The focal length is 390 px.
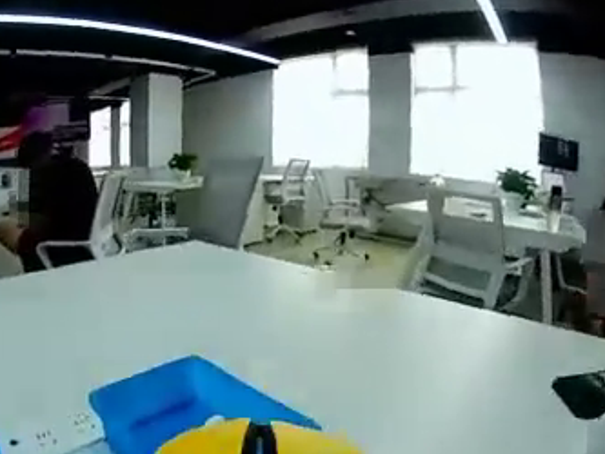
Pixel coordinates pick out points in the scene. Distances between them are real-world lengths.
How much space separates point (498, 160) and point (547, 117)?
32.96 inches

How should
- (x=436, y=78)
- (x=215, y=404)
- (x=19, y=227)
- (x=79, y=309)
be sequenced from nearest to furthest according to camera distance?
1. (x=215, y=404)
2. (x=79, y=309)
3. (x=19, y=227)
4. (x=436, y=78)

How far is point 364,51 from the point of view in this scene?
15.453 feet

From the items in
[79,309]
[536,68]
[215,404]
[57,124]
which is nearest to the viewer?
[215,404]

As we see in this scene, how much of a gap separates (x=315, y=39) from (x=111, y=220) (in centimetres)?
385.7

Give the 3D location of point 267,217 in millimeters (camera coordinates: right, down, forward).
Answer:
(-389, -112, 4340)

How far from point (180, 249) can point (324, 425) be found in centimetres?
76.7

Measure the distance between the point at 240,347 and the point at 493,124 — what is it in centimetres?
448.1

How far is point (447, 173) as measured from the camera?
4.405 m

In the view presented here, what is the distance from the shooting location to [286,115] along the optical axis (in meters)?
5.344

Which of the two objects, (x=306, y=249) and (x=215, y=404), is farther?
(x=306, y=249)

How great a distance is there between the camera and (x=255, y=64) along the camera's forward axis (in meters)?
5.294

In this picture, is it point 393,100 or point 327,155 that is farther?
point 327,155

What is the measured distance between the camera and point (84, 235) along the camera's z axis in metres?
1.785

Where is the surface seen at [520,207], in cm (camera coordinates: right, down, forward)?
(179.1, -17.9, 277.2)

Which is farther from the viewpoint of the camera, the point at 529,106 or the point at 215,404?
the point at 529,106

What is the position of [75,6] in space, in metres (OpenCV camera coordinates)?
(-2.096, -2.221, 2.788)

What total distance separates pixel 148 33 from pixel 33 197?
2840 millimetres

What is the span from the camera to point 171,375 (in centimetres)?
33.4

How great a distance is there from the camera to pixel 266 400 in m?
0.293

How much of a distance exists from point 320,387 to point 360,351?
0.105 meters

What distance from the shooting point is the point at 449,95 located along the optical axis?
4262 millimetres

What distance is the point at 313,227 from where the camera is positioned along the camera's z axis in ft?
15.025
